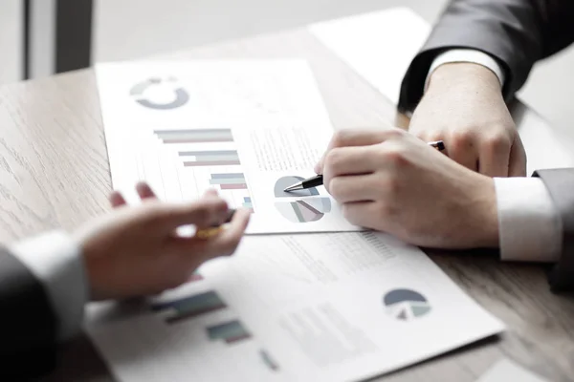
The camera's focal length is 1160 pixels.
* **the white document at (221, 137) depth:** 98.4 centimeters
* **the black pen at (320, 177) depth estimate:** 93.1 centimeters
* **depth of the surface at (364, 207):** 89.3 centimeters
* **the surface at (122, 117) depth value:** 99.4 centimeters
